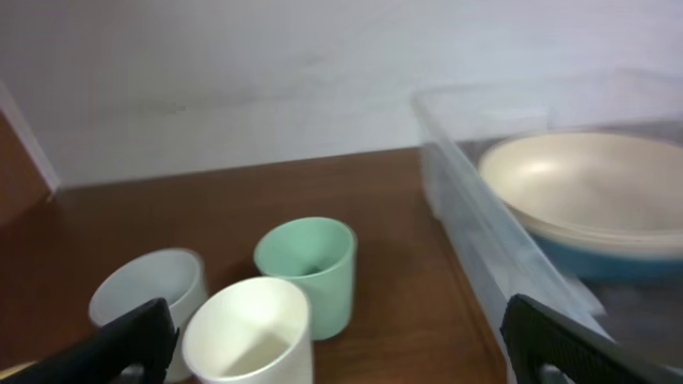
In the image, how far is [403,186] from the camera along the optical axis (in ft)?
1.661

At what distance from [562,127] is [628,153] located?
0.275 feet

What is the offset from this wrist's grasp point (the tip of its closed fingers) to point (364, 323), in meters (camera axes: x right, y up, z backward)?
(0.021, -0.082, -0.211)

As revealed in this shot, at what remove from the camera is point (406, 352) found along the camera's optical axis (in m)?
0.277

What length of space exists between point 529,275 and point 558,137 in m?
0.307

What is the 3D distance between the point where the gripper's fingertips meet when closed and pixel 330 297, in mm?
176

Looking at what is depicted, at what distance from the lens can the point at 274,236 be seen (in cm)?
29.9

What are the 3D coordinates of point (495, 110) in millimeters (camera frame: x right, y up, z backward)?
(194, 105, -436)

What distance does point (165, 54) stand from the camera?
545mm

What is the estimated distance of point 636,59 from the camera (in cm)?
56.7

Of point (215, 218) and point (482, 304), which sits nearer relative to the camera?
point (482, 304)

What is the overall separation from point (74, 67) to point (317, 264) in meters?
0.536

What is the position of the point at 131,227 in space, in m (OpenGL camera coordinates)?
(-0.305, -0.050, -0.500)

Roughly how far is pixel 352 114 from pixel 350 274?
38.0 cm

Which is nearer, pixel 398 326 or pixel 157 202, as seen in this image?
pixel 398 326

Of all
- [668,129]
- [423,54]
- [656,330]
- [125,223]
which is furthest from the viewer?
[423,54]

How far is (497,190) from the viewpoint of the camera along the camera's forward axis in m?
0.365

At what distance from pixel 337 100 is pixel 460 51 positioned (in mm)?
213

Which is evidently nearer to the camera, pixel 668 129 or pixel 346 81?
pixel 668 129

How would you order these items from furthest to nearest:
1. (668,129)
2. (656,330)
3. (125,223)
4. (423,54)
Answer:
(423,54)
(125,223)
(668,129)
(656,330)

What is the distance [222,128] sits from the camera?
60.5cm

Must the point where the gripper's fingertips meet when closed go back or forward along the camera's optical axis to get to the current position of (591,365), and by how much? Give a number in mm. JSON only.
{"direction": "back", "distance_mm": 31}

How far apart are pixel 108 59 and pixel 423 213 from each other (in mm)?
543

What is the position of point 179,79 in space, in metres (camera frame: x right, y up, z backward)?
(-0.266, 0.187, -0.563)

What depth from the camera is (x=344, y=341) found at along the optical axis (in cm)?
29.3

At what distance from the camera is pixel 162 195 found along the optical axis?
1.895 feet

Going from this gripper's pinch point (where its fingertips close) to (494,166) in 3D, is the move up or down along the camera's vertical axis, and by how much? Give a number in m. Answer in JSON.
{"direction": "up", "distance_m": 0.063}
